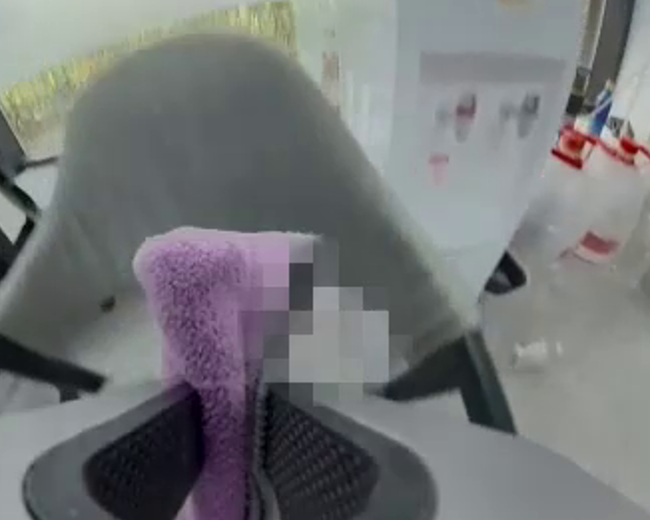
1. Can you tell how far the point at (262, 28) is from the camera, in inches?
roughly 30.3 in
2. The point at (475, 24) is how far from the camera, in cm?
roughly 27.1 cm
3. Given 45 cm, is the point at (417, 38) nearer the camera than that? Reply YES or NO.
YES
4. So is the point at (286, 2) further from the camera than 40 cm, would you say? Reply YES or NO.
YES
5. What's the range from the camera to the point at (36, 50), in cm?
roughly 57.2 cm
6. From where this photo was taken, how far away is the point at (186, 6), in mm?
roughly 654 mm
